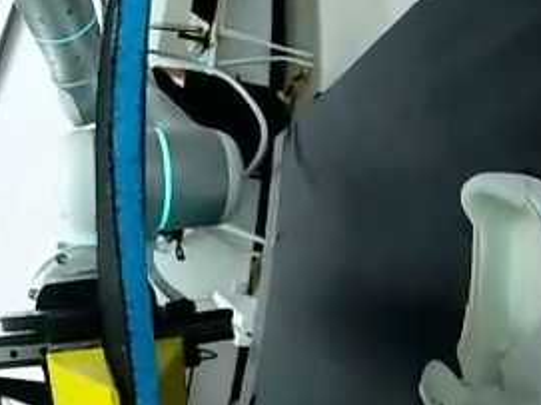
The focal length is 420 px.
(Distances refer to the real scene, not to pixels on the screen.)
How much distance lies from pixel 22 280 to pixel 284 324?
2.612 meters

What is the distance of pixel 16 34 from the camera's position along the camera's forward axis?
294.8 centimetres

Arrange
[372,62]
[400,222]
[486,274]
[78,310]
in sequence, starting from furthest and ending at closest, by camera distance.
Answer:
1. [372,62]
2. [400,222]
3. [486,274]
4. [78,310]

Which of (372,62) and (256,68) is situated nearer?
(372,62)

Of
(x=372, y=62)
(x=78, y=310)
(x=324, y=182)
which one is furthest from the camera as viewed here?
(x=324, y=182)

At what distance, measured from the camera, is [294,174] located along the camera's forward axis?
0.930 meters

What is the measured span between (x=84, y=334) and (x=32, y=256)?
303.3 centimetres

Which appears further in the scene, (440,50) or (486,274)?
(440,50)

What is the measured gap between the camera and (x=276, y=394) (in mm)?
758

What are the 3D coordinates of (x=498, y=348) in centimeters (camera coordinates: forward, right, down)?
(23.9, 15.7, 8.6)

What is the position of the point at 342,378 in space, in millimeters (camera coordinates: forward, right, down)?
(562, 113, 242)

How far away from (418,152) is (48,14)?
48.6 centimetres

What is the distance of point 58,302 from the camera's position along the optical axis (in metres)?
0.190

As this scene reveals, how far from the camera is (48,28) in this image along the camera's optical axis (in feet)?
1.510

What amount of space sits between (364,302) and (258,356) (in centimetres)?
43.8

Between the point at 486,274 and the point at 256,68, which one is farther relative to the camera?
the point at 256,68

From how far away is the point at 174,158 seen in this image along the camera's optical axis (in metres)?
0.365

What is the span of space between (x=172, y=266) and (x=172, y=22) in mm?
1965

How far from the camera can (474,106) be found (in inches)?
16.21

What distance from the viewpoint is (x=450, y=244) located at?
1.384 feet

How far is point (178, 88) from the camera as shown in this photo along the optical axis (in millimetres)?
2153

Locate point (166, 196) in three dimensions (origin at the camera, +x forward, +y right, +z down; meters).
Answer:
(0.357, -0.089, -0.006)

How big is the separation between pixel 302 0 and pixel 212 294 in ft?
8.396
